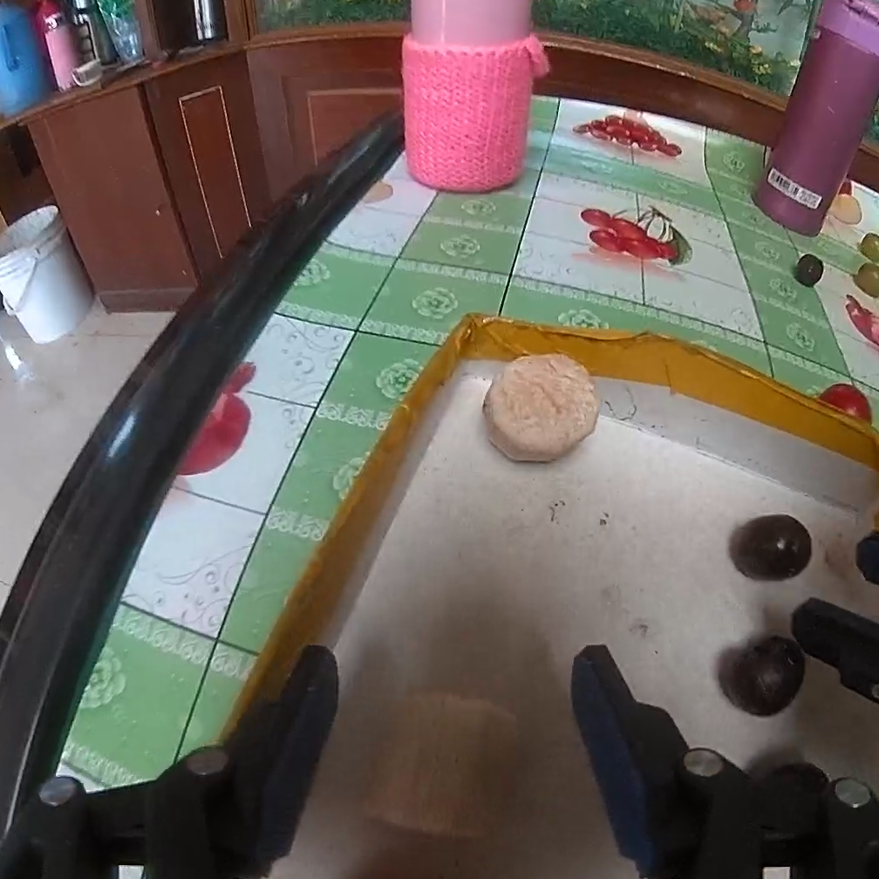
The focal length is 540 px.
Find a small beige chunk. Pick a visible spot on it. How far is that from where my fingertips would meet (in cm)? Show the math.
Where the fingertips would meet: pixel (451, 658), depth ≈ 13.1 cm
Small beige chunk: pixel (540, 404), depth ≈ 16.5 cm
Forward = object depth - fingertip depth = 16.5 - 13.1 = 3.4 cm
Right of the fingertips ≈ 2.8 cm
Down from the fingertips ≈ -7.1 cm
Distance = √(forward² + right² + down²) = √(3.4² + 2.8² + (-7.1)²) = 8.4 cm
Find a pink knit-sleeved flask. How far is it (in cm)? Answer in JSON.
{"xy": [462, 73], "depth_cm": 21.3}
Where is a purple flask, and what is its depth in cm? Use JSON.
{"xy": [792, 183], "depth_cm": 28.0}
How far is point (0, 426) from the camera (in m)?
1.131
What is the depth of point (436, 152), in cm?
26.3
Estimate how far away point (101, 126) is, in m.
0.773
